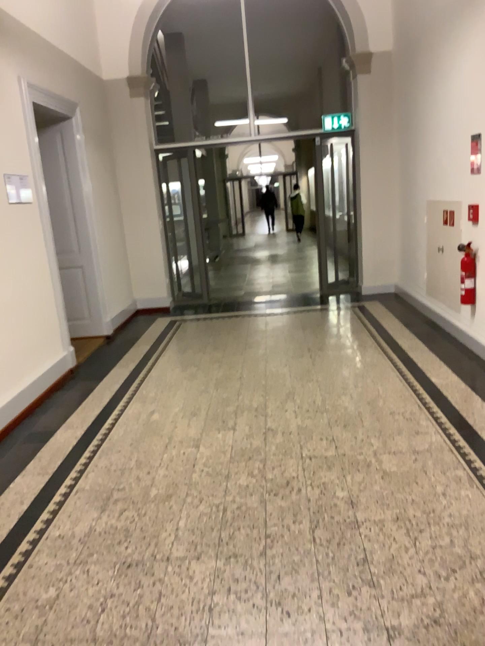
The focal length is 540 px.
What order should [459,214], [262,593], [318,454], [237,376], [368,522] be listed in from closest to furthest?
1. [262,593]
2. [368,522]
3. [318,454]
4. [237,376]
5. [459,214]

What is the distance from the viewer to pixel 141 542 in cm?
237

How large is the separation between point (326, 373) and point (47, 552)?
259cm

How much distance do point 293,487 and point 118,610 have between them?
1.04 m

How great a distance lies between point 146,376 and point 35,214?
158 centimetres

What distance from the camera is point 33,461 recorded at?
3191 millimetres

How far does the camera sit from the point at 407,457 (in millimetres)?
2885

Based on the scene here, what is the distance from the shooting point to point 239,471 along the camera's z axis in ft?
9.54

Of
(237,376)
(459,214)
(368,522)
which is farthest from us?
(459,214)

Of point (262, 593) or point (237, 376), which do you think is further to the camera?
point (237, 376)

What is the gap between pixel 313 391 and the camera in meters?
4.01

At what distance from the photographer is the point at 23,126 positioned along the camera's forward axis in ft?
14.0

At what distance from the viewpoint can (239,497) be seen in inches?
105

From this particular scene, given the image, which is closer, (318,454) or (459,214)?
(318,454)

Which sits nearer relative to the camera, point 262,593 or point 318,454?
point 262,593

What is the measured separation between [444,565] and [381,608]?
1.12 feet

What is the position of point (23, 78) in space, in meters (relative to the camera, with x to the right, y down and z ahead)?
(-1.76, -1.91, 4.36)

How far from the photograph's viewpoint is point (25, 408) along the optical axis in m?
4.03

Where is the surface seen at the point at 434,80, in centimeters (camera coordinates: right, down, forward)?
(174, -212, 488)

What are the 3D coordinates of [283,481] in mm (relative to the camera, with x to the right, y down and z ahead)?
(211, 846, 2760)

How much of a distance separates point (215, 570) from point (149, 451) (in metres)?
1.18

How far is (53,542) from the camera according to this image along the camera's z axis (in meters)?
2.42

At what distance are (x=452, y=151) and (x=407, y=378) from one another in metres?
2.09
